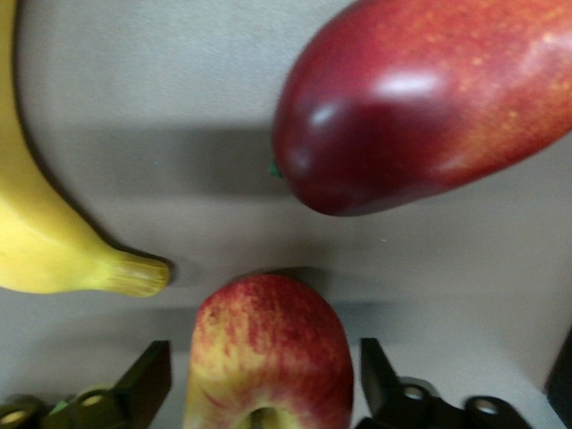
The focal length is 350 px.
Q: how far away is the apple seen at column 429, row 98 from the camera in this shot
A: 85 mm.
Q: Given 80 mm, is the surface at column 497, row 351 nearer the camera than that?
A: No.
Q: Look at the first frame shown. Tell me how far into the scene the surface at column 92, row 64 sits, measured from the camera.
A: 129 mm.
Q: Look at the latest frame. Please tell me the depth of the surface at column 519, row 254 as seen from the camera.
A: 168 mm.
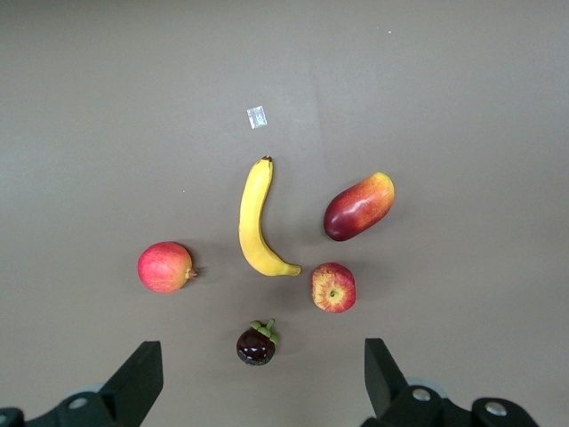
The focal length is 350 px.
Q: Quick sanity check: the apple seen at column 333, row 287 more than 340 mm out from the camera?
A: Yes.
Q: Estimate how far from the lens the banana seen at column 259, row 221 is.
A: 523 mm.
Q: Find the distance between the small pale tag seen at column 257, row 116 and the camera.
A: 519 mm.
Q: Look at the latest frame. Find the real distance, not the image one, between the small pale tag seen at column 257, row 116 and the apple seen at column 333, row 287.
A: 278 mm.
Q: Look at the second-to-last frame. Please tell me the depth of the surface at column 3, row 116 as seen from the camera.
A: 123 mm.
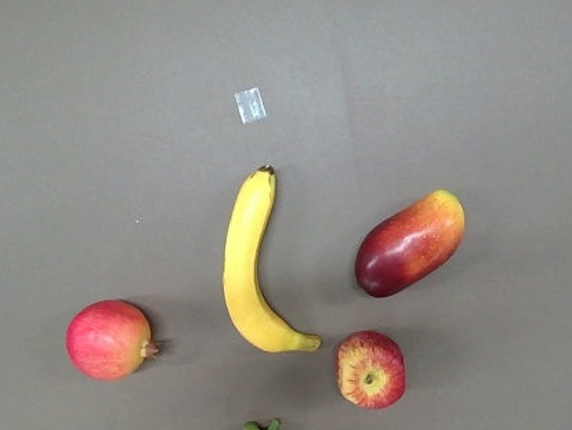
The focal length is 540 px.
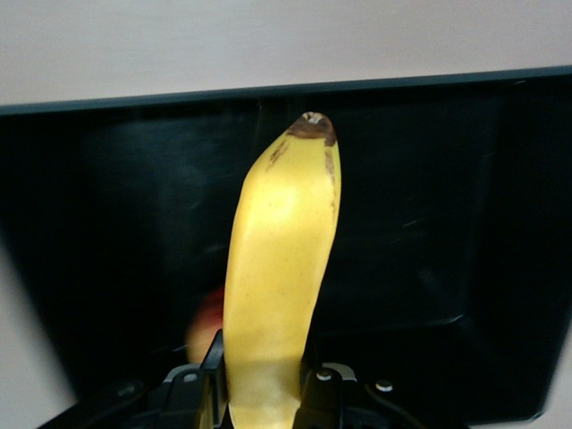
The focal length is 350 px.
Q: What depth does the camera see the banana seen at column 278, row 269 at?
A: 117 mm.
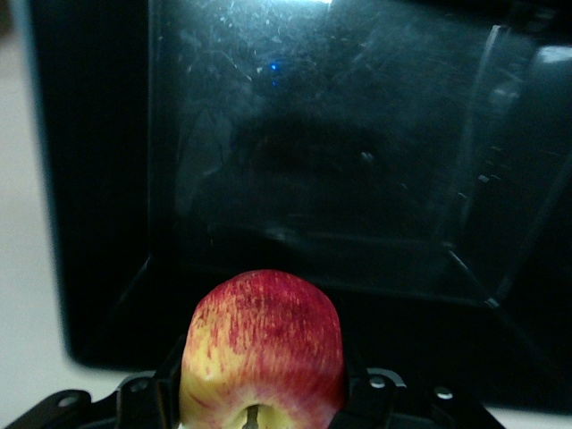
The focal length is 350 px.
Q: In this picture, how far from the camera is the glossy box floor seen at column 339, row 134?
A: 232 mm.
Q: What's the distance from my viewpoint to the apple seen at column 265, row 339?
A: 123 mm.
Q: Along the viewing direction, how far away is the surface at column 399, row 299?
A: 288 mm.
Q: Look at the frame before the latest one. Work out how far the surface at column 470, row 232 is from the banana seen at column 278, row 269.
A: 237 mm.
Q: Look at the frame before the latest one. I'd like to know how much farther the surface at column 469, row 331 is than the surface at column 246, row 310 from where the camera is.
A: 195 mm.
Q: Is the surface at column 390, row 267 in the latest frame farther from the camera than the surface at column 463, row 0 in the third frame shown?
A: No.
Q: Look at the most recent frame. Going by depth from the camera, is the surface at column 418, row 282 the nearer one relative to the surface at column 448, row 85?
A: No.
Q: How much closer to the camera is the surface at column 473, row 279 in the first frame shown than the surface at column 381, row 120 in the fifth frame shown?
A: 56 mm.
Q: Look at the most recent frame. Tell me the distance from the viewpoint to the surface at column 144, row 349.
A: 207 mm.
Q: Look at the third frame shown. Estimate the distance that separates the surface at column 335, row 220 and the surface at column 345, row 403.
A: 195 mm.
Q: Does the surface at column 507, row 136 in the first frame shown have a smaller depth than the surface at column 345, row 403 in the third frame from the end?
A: Yes.
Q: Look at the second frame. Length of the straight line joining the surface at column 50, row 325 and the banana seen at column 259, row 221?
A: 416 mm.
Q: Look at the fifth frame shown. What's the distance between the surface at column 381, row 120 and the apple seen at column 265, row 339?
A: 167 mm.
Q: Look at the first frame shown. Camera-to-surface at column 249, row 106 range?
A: 137 mm.
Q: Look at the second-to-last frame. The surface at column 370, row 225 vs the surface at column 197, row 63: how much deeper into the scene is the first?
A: 56 mm.
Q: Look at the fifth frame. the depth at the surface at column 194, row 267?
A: 274 mm.
